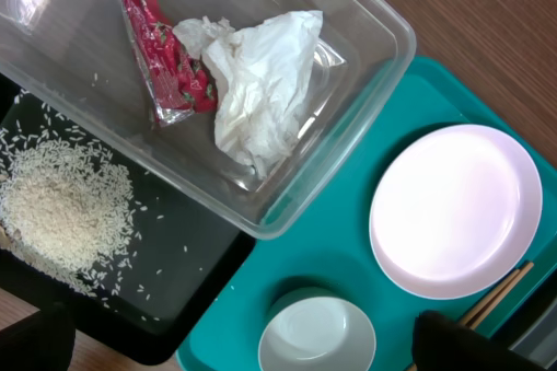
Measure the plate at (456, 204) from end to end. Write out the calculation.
Real size: about 18.8 cm
Endpoints: (456, 126), (456, 297)
Size in pixels = 297 - 126 = 171 px
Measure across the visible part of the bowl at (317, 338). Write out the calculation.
Real size: about 11.9 cm
Endpoints: (260, 340), (374, 340)
Size in pixels = 374 - 260 = 114 px
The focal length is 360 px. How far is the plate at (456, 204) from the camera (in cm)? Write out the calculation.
Distance from the camera = focal length * real size / size in pixels = 360 * 18.8 / 171 = 39.6 cm
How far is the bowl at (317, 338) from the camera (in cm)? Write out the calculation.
Distance from the camera = focal length * real size / size in pixels = 360 * 11.9 / 114 = 37.6 cm
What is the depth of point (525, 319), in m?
0.403
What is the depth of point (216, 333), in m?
0.400
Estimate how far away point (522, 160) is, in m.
0.363
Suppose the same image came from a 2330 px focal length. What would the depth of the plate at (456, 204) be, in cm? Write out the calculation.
Distance from the camera = focal length * real size / size in pixels = 2330 * 18.8 / 171 = 256.2 cm
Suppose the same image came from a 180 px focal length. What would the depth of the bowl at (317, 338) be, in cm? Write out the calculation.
Distance from the camera = focal length * real size / size in pixels = 180 * 11.9 / 114 = 18.8 cm
